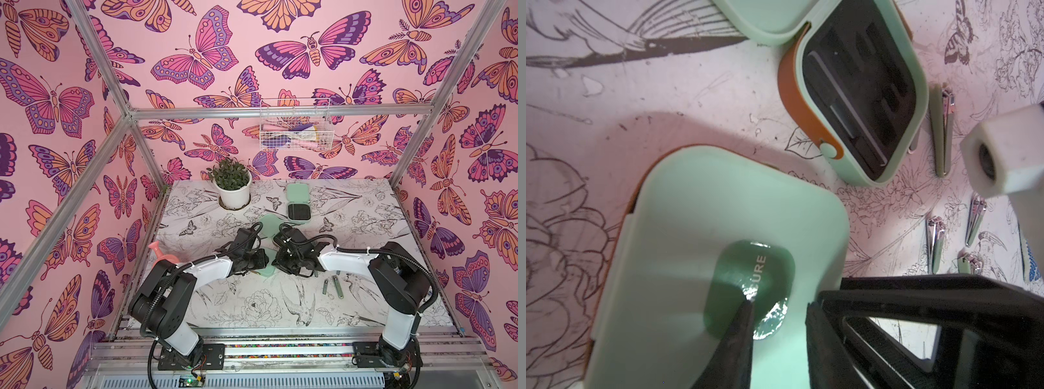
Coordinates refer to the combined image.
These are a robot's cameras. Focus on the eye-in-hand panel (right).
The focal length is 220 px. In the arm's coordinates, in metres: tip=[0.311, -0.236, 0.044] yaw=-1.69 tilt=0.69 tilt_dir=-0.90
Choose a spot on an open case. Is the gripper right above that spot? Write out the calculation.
Open case: pixel (858, 94)
Going straight down, the gripper lands at: (773, 306)
Error right in the image ≈ 0.068 m
Error up in the image ≈ 0.110 m
Image right, in the arm's axes = (cos(yaw), sin(yaw)) = (cos(-1.69), sin(-1.69)) = (-0.119, -0.993)
Image up, in the arm's axes = (-sin(yaw), cos(yaw)) = (0.993, -0.119)
Move = error right * image right + error up * image up = 0.068 * (-0.119, -0.993) + 0.110 * (0.993, -0.119) = (0.101, -0.081) m
Target = tip + move = (0.311, -0.236) + (0.101, -0.081) = (0.412, -0.317) m
Distance to move = sqrt(0.101^2 + (-0.081)^2) = 0.129 m
Lined up (within 0.02 m)? 0.129 >= 0.02, so no
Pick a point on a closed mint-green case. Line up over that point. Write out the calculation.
Closed mint-green case: pixel (716, 218)
Going straight down, the gripper lands at: (773, 306)
Error right in the image ≈ -0.027 m
Error up in the image ≈ 0.040 m
Image right, in the arm's axes = (cos(yaw), sin(yaw)) = (cos(-1.69), sin(-1.69)) = (-0.119, -0.993)
Image up, in the arm's axes = (-sin(yaw), cos(yaw)) = (0.993, -0.119)
Move = error right * image right + error up * image up = -0.027 * (-0.119, -0.993) + 0.040 * (0.993, -0.119) = (0.043, 0.022) m
Target = tip + move = (0.311, -0.236) + (0.043, 0.022) = (0.354, -0.214) m
Distance to move = sqrt(0.043^2 + 0.022^2) = 0.048 m
Lined up already (within 0.02 m)? 0.048 >= 0.02, so no
